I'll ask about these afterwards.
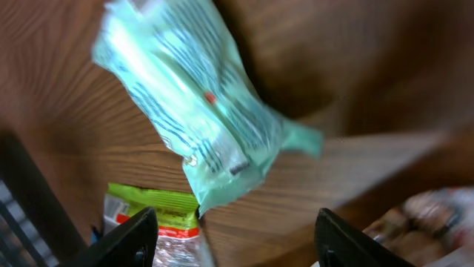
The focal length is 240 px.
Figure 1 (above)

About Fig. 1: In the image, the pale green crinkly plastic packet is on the left.
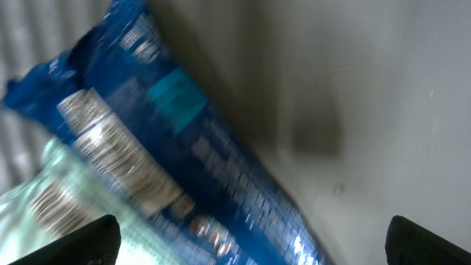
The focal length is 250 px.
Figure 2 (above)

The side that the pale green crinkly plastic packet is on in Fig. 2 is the left.
